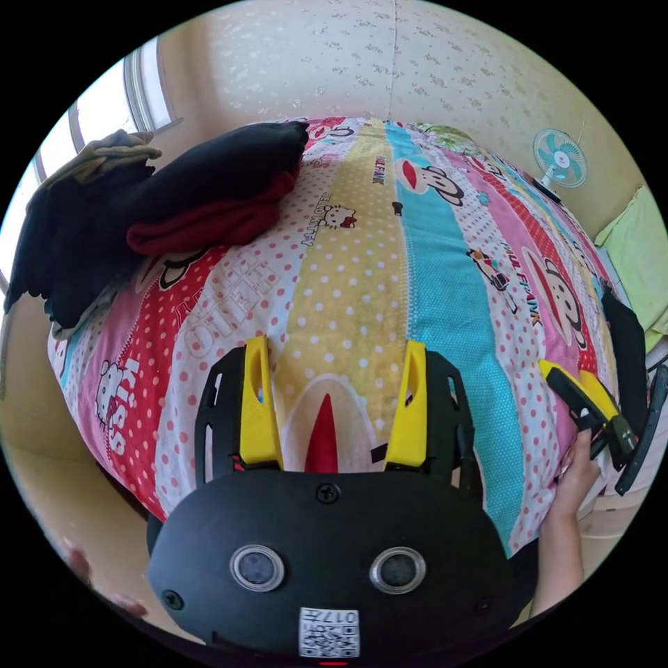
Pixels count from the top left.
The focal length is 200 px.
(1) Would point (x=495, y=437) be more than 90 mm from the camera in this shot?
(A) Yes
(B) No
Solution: (A) Yes
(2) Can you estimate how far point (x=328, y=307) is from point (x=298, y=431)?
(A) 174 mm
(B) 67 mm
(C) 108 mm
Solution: (C) 108 mm
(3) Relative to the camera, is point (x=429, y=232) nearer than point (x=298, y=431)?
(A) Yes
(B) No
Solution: (B) No
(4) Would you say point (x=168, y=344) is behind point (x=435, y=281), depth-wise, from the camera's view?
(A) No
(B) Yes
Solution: (A) No
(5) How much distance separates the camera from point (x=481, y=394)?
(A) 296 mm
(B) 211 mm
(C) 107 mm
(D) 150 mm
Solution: (D) 150 mm
